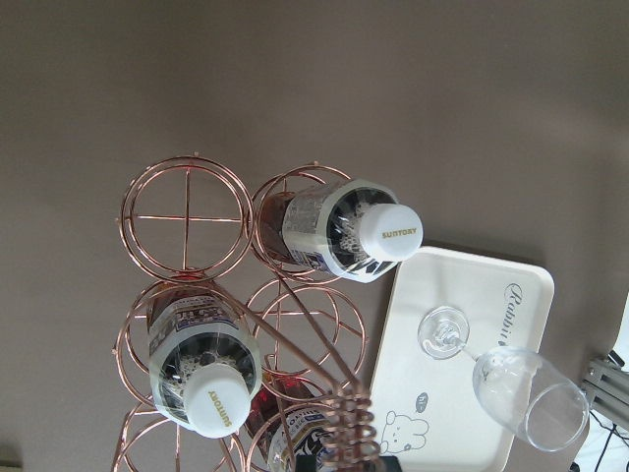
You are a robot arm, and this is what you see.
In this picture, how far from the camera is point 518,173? Approximately 56.2 centimetres.
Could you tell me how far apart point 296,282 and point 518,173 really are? I get 30.4 centimetres.
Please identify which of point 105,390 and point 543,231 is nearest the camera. Point 105,390, it seems.
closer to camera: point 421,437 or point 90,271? Should be point 90,271.
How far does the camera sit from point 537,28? I'd estimate 53.6 centimetres.
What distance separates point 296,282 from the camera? Roughly 52.0 centimetres.
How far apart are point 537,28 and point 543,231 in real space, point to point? 24.5 centimetres or so.
